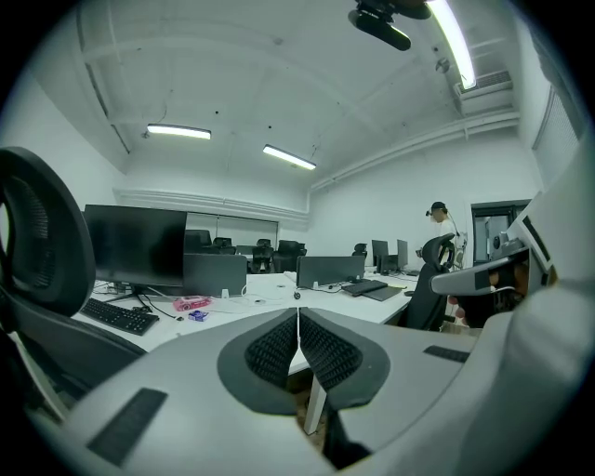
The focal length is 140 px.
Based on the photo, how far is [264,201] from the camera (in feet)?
12.02

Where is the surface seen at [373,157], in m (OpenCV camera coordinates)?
(1.615, -1.685, 2.470)

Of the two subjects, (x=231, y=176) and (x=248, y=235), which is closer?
(x=231, y=176)

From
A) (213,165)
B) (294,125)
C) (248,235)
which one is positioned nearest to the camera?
(294,125)

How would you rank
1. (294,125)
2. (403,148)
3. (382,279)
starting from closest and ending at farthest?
(382,279), (403,148), (294,125)

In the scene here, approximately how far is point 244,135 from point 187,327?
137.01 inches

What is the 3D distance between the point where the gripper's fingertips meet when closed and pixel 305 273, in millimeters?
930

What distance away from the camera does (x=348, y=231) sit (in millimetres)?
3181

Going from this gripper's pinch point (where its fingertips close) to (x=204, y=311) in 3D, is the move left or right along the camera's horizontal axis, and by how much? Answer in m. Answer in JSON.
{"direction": "left", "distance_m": 0.410}

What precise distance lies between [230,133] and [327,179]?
2.69 metres

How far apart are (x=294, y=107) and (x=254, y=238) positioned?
3.39 m

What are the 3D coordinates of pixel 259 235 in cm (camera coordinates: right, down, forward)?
(-108.7, -7.9, 417.3)

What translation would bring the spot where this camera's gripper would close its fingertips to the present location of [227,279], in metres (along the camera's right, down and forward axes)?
(-0.402, 0.184, 0.636)

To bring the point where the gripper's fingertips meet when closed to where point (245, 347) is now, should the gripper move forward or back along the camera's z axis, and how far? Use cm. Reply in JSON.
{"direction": "back", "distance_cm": 5.9}

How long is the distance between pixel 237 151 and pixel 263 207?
5.263ft

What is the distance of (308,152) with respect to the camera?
3.20 m

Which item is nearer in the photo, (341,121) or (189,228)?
(341,121)

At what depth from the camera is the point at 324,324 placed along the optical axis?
0.08m

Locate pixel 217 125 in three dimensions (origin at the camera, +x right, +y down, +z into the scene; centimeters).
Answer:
(-161.9, -232.1, 220.7)

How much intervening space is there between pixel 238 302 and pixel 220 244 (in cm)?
185.9

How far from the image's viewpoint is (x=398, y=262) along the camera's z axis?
155.7cm

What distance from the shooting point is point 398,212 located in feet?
7.27

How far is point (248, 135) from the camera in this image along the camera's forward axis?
259.7cm

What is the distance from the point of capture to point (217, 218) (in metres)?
3.52

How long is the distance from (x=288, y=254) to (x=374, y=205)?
2.07m

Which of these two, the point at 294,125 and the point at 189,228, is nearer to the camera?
the point at 294,125

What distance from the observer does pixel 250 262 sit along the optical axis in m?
3.28
